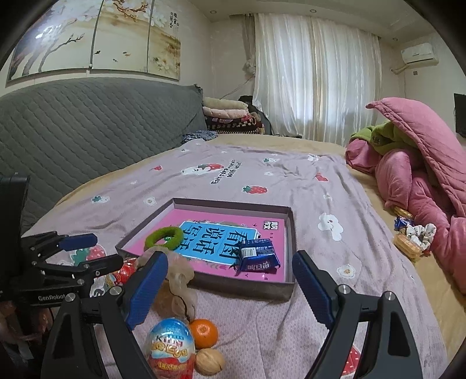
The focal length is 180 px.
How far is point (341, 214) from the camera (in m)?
0.404
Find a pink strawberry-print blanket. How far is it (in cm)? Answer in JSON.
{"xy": [271, 340], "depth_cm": 16.3}
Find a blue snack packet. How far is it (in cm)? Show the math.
Location: (258, 257)
Endpoints: (238, 255), (276, 255)
Size in the image = 276 - 238 = 38 px
Physical size ≈ 5.7 cm
Depth = focal length × physical size / size in the image = 180 × 5.7 / 38 = 27.0 cm
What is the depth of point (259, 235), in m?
0.349
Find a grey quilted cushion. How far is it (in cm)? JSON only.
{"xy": [89, 124], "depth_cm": 60.4}
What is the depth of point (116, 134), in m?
0.783
